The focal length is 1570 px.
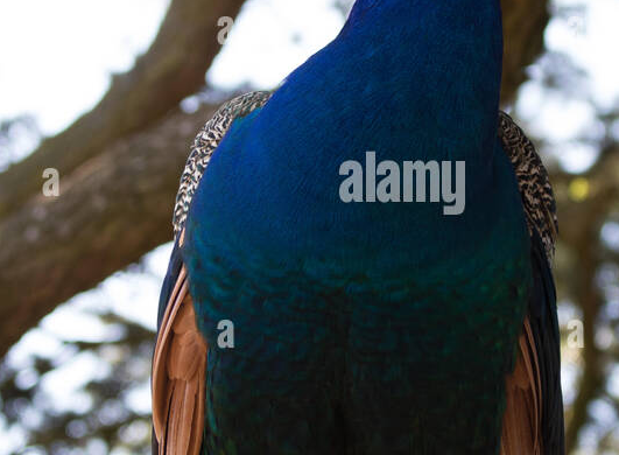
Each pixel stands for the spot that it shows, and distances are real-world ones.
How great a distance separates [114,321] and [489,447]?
383cm

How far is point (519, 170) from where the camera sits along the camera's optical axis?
4454mm

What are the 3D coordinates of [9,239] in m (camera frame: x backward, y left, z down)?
(-6.20, 1.16, 0.05)

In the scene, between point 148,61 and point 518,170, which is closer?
point 518,170

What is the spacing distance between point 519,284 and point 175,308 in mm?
919

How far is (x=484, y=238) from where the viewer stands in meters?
3.87

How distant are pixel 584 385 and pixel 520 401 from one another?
3.73m

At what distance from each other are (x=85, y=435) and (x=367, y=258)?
13.5 feet

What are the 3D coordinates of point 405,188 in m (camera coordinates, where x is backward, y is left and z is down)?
(-3.79, -0.23, -0.09)

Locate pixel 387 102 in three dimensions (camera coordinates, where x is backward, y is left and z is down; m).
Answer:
(-3.88, -0.19, -0.31)

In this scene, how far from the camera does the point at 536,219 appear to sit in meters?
4.42

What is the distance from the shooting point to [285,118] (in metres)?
3.99

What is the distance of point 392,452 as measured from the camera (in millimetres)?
3962

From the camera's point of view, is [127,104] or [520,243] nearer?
[520,243]

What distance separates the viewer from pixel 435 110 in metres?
3.86

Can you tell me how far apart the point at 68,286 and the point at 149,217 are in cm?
47

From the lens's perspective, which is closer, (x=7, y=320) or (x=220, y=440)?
(x=220, y=440)

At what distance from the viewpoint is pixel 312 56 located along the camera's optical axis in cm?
414

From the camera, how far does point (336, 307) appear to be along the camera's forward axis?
3.84 m

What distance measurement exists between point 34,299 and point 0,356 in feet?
1.09

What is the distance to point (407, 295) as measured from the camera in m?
3.81
